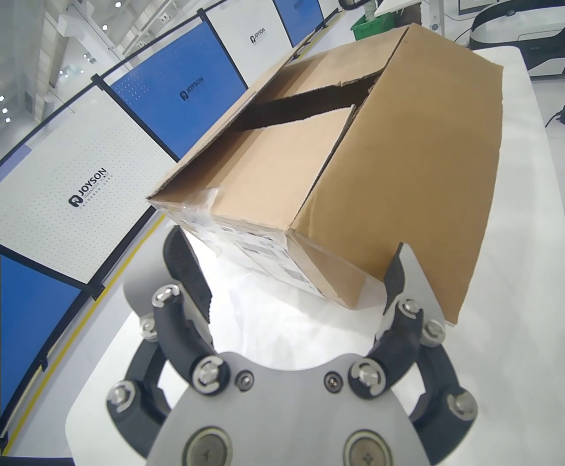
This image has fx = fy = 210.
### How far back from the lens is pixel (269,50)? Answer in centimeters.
293.3 centimeters

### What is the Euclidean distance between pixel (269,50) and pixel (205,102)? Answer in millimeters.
1405 millimeters

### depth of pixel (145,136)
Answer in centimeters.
202.5 centimeters

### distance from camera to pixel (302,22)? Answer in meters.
3.288 meters

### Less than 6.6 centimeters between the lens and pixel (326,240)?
no

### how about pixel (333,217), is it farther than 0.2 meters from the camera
no

